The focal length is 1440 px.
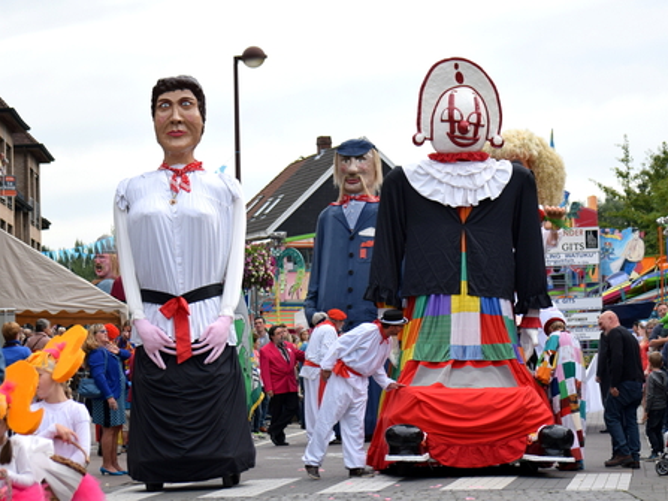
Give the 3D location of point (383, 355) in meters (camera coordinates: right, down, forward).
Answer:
(0.41, 0.88, 12.12)

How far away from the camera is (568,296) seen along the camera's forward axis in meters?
27.7

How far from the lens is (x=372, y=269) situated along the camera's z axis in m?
11.9

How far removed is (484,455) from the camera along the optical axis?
11298mm

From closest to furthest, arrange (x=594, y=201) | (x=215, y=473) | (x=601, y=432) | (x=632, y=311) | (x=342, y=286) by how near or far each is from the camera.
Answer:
(x=215, y=473) < (x=342, y=286) < (x=601, y=432) < (x=632, y=311) < (x=594, y=201)

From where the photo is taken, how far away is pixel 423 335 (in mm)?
11679

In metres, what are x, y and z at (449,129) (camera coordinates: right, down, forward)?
(0.95, -1.00, 11.92)

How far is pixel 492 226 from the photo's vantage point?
11719 mm

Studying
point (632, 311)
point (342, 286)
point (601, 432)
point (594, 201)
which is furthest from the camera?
point (594, 201)

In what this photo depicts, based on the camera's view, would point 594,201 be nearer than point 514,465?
No

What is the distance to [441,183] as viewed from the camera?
11779 mm

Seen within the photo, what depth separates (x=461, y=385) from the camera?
1153 centimetres

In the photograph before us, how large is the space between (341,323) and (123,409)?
8.53 feet

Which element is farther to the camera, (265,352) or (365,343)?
(265,352)

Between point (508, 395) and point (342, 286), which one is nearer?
point (508, 395)

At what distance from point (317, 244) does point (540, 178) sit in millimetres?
2678

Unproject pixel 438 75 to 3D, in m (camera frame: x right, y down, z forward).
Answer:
(0.88, -1.47, 12.08)

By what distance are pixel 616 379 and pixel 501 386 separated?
2980 millimetres

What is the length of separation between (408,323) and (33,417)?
4938mm

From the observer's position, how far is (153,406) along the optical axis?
423 inches

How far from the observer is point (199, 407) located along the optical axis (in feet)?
35.1

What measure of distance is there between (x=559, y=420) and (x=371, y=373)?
5.41 feet

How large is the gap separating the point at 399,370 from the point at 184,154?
100 inches
